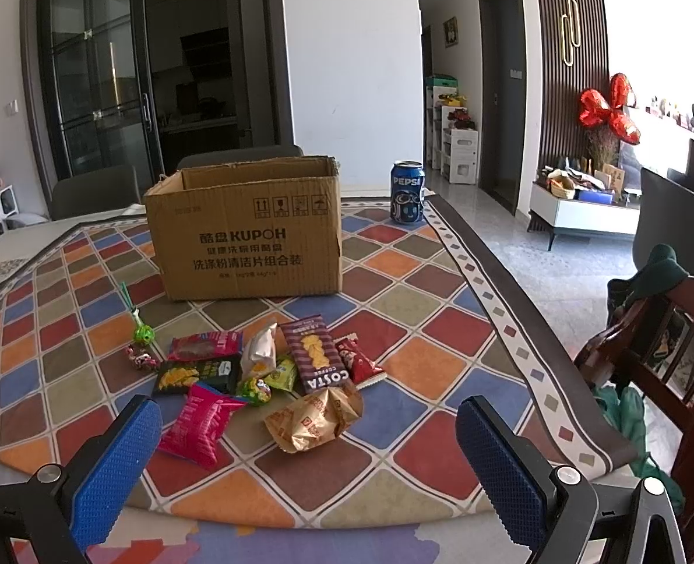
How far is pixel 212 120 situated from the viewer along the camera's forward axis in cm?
310.7

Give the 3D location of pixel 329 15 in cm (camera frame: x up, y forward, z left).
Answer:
(115.4, 124.3, 4.1)

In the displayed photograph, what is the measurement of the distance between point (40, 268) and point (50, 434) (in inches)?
20.61

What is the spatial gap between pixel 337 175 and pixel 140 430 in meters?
0.342

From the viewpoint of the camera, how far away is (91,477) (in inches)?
2.18

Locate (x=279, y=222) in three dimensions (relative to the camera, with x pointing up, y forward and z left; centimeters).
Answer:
(6.7, 39.1, 7.4)

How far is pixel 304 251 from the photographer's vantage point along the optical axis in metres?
0.411

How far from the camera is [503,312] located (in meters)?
0.414

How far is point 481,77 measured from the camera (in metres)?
3.009

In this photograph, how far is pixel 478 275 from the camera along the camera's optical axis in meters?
0.491

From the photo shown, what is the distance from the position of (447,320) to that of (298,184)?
0.225 meters

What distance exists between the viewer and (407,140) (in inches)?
61.28

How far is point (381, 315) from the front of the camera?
0.415 metres

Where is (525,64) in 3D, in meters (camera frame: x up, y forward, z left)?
(1.661, 2.157, -1.429)

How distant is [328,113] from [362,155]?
248 mm

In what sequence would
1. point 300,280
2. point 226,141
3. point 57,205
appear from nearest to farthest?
point 300,280
point 57,205
point 226,141

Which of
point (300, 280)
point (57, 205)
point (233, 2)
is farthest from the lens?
point (233, 2)

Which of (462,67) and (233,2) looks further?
(462,67)

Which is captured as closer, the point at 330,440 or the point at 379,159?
the point at 330,440

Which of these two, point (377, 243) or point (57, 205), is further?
point (57, 205)

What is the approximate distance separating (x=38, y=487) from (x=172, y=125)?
12.937 ft

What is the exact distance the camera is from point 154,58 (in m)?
2.863

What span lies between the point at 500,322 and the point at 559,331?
4.652ft
